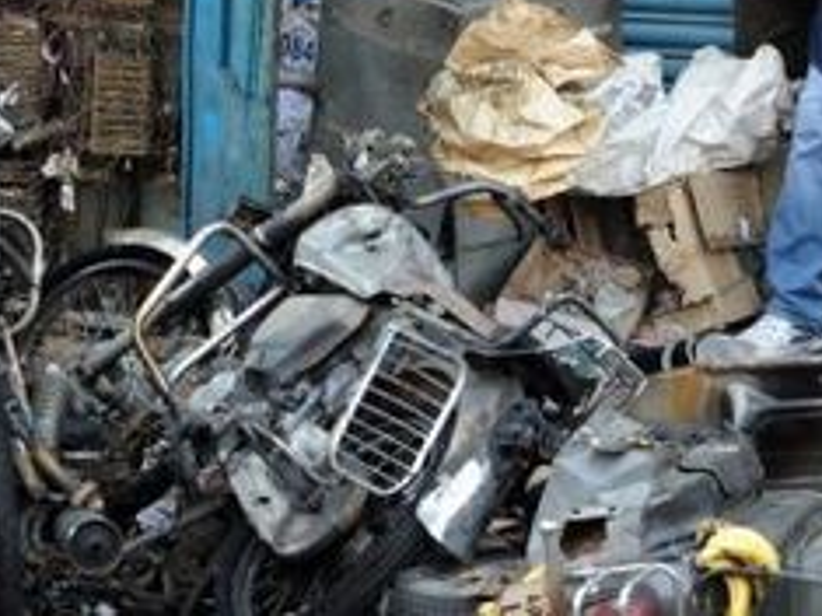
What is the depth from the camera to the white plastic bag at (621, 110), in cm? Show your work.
Opposite edges: (642, 51), (606, 197)
Physical span parallel to the image plane ≈ 40.1 cm
Apparent span = √((642 - 606)² + (197 - 51)²) = 150 px
Focal length ≈ 3220 px
Distance = focal length × physical span / apparent span = 3220 × 40.1 / 150 = 860.8 cm
